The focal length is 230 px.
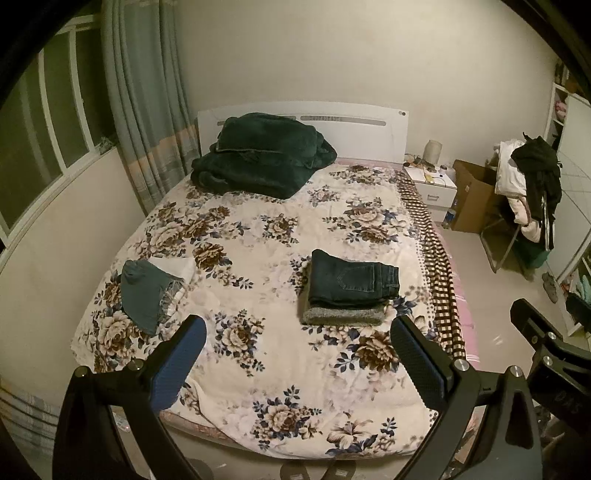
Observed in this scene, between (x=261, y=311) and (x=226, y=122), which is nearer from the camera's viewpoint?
(x=261, y=311)

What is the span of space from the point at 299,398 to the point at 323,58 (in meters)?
2.152

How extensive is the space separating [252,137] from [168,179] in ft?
2.646

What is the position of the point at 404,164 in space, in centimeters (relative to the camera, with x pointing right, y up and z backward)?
(97.2, 79.6, -186.4)

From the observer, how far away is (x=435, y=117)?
1535 millimetres

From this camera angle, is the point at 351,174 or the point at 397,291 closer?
the point at 397,291

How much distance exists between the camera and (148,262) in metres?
0.829

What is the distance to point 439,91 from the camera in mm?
1337

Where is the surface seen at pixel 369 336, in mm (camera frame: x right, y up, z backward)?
(241, -310, -736)

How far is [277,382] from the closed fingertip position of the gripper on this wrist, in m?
0.640

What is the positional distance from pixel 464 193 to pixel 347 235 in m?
1.486

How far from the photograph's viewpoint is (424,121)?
1.587 m

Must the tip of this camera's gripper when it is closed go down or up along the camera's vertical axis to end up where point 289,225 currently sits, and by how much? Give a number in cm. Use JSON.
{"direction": "up", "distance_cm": 15.9}

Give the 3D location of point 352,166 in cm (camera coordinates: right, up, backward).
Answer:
(41.5, 66.3, -170.3)

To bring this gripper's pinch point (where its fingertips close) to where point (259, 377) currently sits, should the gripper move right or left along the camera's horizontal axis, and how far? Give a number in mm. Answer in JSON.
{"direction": "left", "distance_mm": 135}

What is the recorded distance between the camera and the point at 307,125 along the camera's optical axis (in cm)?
169.7

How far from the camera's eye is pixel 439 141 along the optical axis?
169.5 centimetres

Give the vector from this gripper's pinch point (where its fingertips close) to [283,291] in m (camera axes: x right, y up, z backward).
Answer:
(-0.070, -0.133, -0.752)

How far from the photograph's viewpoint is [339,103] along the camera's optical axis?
158.8 centimetres

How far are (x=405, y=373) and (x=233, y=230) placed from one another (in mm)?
1019

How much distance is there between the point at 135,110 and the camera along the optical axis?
1.018 m

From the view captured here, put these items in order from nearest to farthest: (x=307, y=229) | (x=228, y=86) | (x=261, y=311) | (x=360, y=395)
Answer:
(x=360, y=395), (x=261, y=311), (x=307, y=229), (x=228, y=86)

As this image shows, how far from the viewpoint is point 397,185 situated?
58.26 inches

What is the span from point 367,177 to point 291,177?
583mm

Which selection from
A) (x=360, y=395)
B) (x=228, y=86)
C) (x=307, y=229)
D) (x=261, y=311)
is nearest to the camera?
(x=360, y=395)

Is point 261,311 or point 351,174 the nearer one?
point 261,311

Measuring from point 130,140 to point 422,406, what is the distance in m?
2.109
